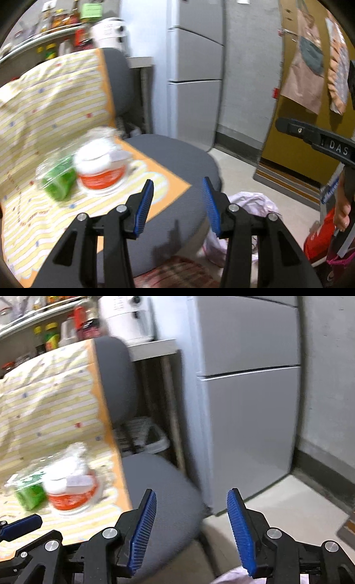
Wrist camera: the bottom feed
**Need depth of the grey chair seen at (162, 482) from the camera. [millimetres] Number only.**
403

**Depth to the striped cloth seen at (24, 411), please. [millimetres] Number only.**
438

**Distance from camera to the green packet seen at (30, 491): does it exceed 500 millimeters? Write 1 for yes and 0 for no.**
0

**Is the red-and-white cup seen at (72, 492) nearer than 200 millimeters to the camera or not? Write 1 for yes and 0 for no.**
0

